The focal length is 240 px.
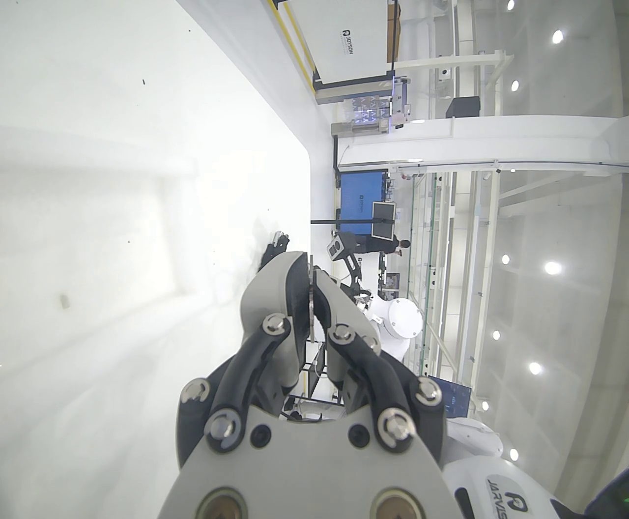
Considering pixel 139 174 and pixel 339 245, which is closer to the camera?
pixel 139 174

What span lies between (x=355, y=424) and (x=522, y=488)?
1.765 feet

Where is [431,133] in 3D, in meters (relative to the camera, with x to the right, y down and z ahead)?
(1.995, -2.271, 3.782)

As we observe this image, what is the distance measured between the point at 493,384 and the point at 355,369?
6839mm

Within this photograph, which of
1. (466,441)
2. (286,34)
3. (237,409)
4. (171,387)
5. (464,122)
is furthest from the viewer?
(464,122)

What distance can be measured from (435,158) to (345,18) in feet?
8.072

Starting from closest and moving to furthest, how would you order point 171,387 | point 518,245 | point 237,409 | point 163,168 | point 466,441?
point 237,409 → point 163,168 → point 171,387 → point 466,441 → point 518,245

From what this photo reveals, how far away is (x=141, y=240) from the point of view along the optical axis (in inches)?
8.85

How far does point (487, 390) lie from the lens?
16.804 ft

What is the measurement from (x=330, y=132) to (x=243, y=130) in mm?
4351

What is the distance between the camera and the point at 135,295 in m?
0.222

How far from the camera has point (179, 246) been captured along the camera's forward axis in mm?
274

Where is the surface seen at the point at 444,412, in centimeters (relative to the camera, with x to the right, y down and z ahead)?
(3.9, 4.2, 6.7)

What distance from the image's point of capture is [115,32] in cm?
18.1

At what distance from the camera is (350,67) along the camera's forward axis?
9.163 feet

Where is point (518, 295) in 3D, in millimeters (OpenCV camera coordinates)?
(4163, 494, 4519)

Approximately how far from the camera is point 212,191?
327mm

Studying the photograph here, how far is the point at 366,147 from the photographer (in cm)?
408.8

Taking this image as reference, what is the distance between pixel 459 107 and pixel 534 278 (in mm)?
3376

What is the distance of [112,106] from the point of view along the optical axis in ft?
0.619

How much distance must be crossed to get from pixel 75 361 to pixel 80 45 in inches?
9.78

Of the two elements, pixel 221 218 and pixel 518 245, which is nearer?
pixel 221 218

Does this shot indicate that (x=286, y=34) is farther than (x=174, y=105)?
Yes
